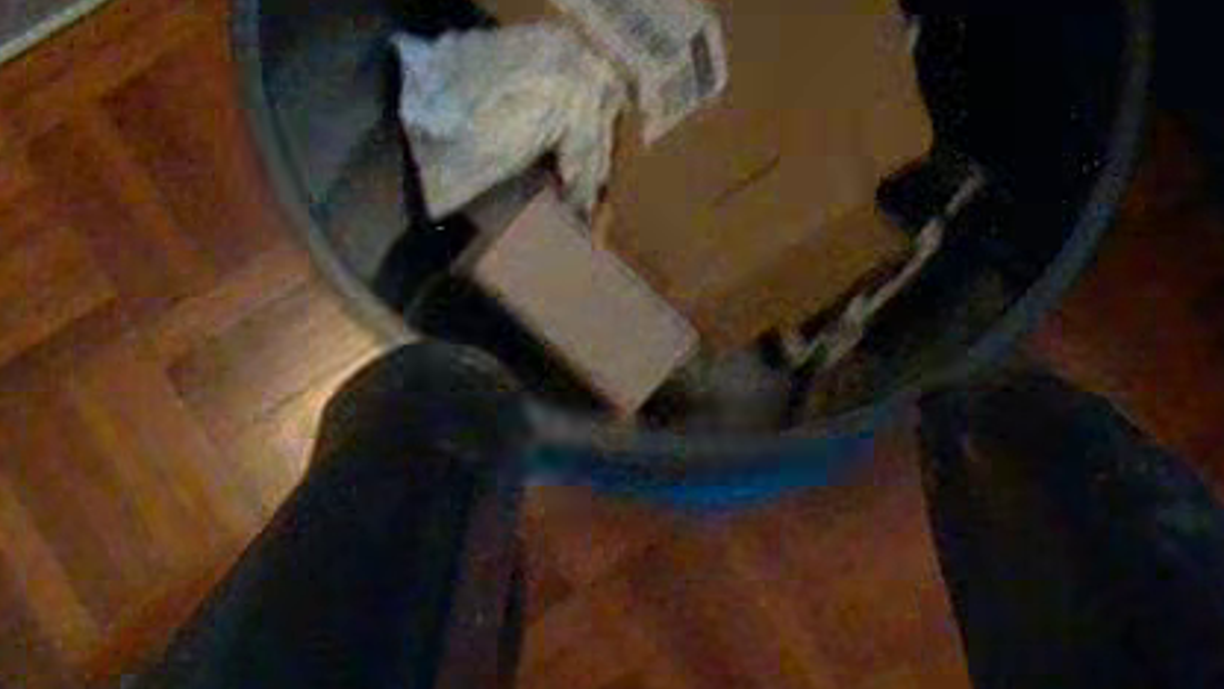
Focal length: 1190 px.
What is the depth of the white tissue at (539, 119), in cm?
51.1
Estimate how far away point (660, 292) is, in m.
0.488
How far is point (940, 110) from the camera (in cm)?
52.9
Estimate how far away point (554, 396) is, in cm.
46.6
